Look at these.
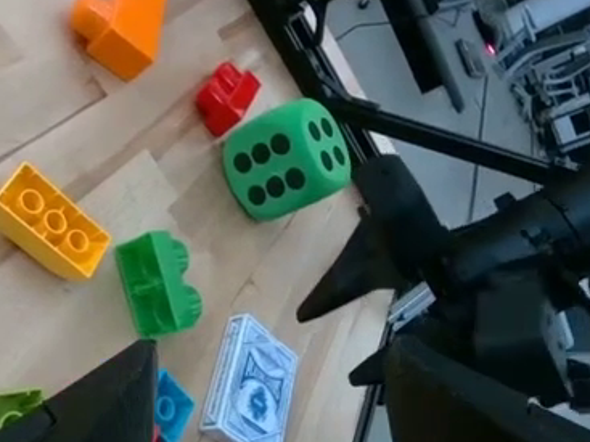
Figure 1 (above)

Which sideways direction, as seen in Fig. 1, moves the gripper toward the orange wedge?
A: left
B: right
A
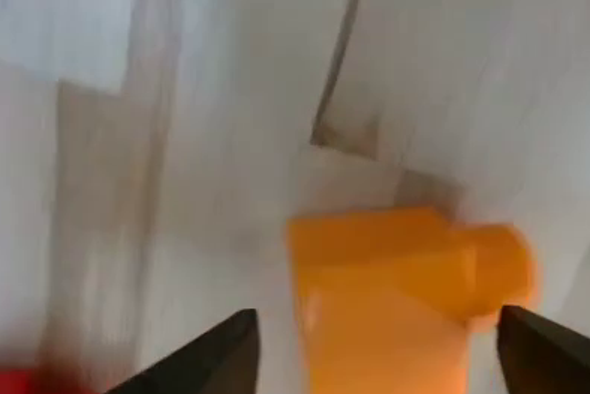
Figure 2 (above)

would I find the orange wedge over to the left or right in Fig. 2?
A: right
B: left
A
